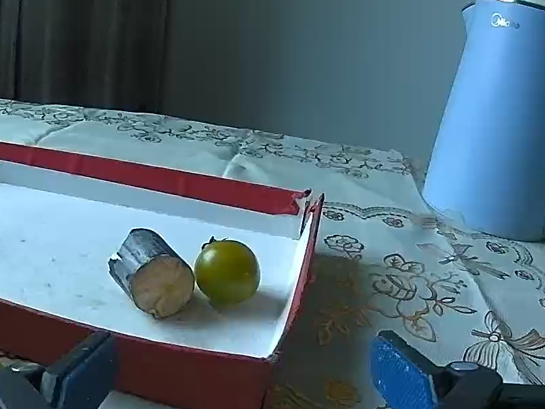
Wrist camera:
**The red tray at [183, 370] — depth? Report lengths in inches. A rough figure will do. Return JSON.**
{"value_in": 7}

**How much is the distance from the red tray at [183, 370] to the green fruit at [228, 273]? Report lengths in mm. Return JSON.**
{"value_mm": 82}

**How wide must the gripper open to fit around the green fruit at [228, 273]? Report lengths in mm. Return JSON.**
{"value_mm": 35}

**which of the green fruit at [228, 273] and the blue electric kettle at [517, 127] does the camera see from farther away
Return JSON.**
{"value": "blue electric kettle"}

